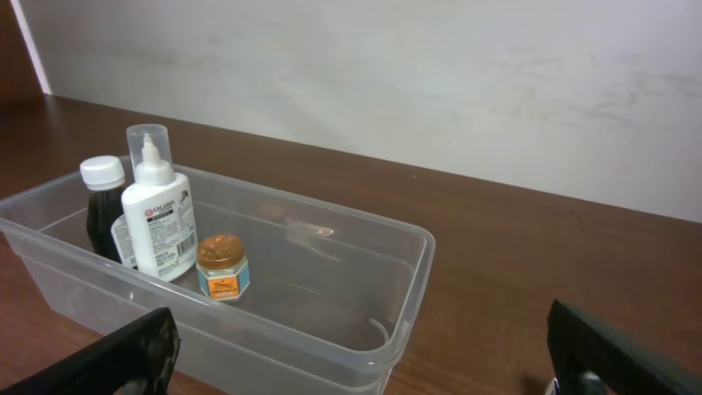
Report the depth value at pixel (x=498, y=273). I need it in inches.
15.4 inches
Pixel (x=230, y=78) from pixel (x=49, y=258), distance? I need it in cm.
53.4 centimetres
